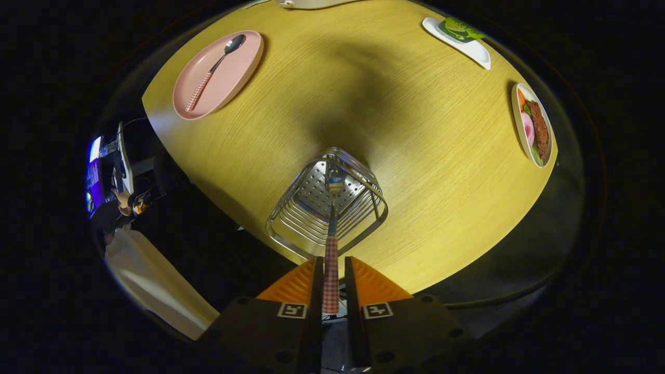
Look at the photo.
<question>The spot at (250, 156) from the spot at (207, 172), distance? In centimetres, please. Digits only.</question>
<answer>10.8</answer>
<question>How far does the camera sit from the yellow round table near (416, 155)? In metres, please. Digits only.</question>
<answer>0.197</answer>
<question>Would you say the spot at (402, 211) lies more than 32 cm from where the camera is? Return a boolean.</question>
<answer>false</answer>
